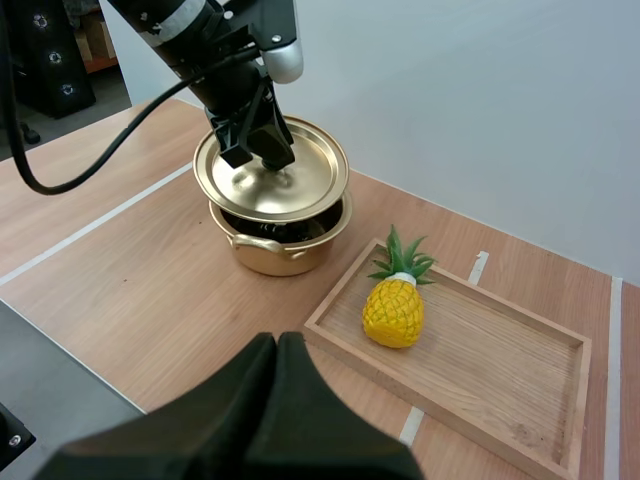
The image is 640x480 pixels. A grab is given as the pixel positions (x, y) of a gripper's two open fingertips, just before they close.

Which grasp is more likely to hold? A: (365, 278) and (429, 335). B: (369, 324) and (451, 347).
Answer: A

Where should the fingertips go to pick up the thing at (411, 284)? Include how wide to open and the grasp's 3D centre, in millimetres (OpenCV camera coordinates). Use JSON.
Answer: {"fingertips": [[361, 283], [426, 307]], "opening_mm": 72, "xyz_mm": [74, 55, 412]}

